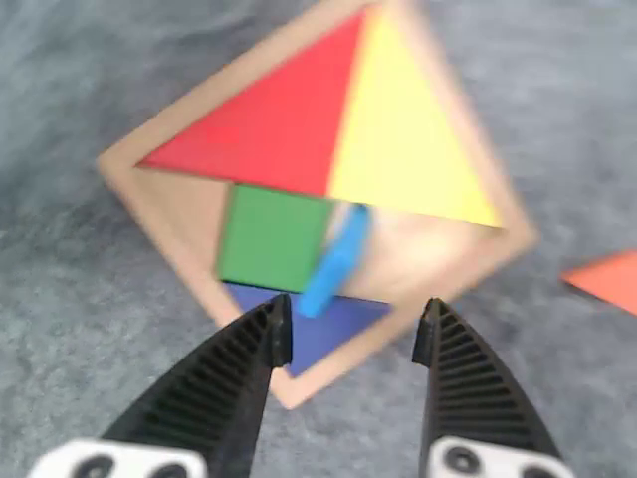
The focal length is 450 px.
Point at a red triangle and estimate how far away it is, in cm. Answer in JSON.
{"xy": [271, 136], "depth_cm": 16.1}
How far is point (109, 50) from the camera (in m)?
0.160
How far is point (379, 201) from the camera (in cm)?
17.0
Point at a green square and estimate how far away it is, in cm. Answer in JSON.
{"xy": [275, 229], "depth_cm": 16.7}
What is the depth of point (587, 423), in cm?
20.3
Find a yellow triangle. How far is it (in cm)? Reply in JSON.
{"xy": [401, 156], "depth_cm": 16.8}
